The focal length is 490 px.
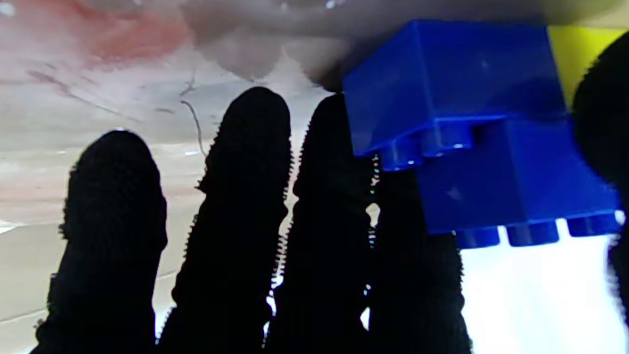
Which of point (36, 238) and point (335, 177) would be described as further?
point (36, 238)

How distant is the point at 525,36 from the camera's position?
9.3 cm

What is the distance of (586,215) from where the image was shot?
9.0 cm

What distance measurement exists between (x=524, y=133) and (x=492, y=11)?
0.072 ft

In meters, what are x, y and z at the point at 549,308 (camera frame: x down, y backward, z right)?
(0.163, -0.634, 0.294)

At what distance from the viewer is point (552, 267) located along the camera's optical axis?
0.654 metres

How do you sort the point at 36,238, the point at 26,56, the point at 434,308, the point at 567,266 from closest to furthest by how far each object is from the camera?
the point at 26,56 → the point at 434,308 → the point at 36,238 → the point at 567,266

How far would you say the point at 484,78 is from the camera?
8.7 cm

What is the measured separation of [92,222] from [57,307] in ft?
0.060

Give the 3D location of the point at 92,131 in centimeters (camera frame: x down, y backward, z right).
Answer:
(-1.3, -13.0, -6.0)

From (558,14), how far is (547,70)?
0.038ft

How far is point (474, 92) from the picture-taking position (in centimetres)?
8.5

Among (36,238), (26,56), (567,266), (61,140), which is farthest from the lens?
(567,266)

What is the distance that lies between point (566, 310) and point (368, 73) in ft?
2.154

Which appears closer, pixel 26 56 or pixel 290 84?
pixel 26 56

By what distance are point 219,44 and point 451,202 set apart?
53 mm

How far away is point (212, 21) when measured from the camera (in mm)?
79

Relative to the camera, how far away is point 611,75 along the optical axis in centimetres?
7.3

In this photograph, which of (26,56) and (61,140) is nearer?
(26,56)

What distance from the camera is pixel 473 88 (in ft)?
0.281

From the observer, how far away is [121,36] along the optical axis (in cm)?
8.0

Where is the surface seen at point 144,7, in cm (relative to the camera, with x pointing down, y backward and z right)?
(-2.6, -7.1, -2.6)
